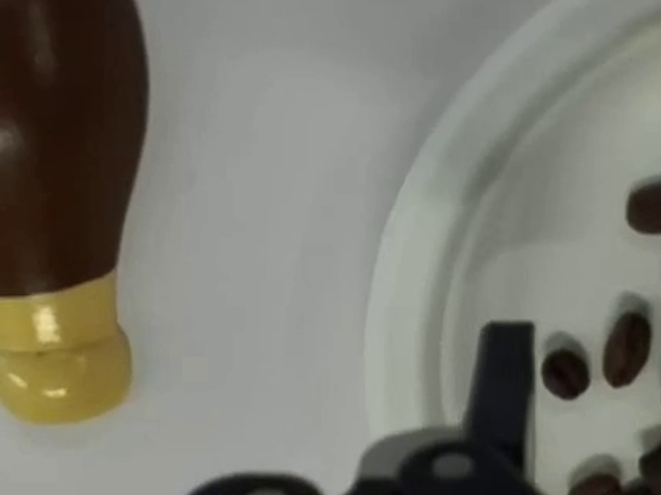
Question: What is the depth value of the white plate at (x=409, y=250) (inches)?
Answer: The estimated depth of the white plate at (x=409, y=250) from the camera is 7.4 in.

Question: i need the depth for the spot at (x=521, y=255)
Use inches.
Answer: The distance from the camera to the spot at (x=521, y=255) is 7.4 in.

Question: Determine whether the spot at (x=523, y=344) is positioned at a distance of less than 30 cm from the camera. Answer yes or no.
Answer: Yes.

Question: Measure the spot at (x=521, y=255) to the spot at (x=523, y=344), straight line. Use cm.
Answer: The vector from the spot at (x=521, y=255) to the spot at (x=523, y=344) has a length of 4.1 cm.

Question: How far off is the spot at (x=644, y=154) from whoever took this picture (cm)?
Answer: From where the picture was taken, the spot at (x=644, y=154) is about 17.8 cm away.

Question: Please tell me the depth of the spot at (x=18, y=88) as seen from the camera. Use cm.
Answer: The spot at (x=18, y=88) is at a depth of 18.6 cm.

